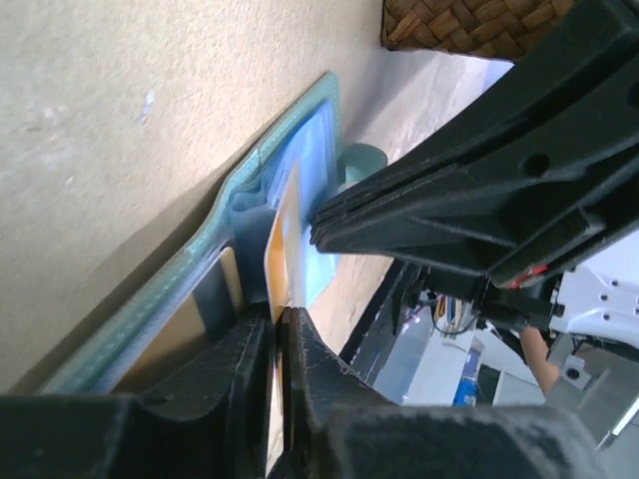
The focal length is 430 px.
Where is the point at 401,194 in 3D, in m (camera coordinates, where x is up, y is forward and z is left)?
(0.017, 0.163, -0.030)

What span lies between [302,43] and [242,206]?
6.1 cm

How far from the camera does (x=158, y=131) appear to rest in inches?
3.88

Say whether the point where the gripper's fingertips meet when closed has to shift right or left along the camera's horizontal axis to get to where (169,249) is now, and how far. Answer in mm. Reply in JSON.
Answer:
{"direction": "left", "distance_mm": 27}

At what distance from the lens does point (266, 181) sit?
141mm

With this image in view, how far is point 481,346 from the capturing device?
2.654 metres

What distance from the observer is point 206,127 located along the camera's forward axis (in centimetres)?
11.4

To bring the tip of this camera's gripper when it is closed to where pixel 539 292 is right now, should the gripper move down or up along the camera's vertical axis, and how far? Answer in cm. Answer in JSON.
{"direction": "down", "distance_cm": 2.9}

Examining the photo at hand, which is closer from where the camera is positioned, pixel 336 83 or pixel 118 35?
pixel 118 35

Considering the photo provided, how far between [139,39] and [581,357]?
3.411ft

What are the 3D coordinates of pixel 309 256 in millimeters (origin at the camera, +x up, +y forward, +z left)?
(-8, 187, 5)

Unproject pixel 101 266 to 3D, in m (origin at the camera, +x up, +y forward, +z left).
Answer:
(-0.006, 0.095, 0.049)

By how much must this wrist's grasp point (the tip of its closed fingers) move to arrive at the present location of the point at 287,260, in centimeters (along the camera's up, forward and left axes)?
(1.7, 0.4, -0.2)

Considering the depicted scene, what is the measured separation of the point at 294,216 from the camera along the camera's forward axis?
0.156 metres

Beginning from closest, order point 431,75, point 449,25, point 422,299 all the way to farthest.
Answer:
point 449,25 → point 431,75 → point 422,299

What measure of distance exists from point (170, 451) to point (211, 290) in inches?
3.68

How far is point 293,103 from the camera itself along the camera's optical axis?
0.152 metres

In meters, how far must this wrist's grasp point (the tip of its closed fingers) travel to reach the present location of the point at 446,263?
0.085

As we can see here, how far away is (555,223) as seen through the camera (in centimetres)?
16.6

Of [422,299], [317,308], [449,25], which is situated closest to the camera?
[449,25]

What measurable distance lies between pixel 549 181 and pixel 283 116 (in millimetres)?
91

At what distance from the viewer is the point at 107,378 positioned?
0.326ft

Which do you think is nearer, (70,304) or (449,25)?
(70,304)

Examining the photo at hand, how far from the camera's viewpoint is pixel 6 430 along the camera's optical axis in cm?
3.0

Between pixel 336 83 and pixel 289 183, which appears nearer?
pixel 289 183

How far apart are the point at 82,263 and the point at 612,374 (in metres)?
0.951

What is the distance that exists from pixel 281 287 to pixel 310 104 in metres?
0.069
